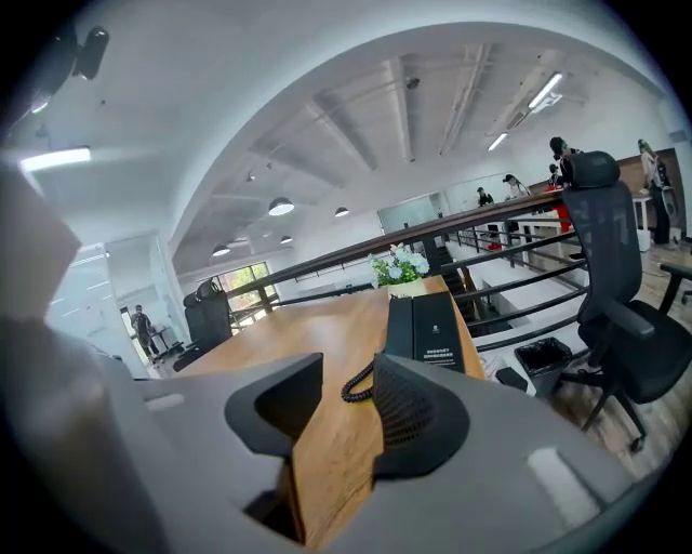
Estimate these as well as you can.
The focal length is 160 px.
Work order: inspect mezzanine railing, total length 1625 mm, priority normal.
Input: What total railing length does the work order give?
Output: 1625 mm
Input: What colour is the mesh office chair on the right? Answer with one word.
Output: Black
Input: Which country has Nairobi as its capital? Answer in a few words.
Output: Kenya
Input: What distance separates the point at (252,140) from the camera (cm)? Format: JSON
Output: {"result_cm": 104}
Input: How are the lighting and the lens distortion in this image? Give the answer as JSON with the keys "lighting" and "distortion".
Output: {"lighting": "bright indoor", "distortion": "strong fisheye"}
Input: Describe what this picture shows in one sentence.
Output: A fisheye view over a gripper shows a wooden desk with a black box and a flower arrangement, beside a railing in a bright office with chairs and several people in the background.
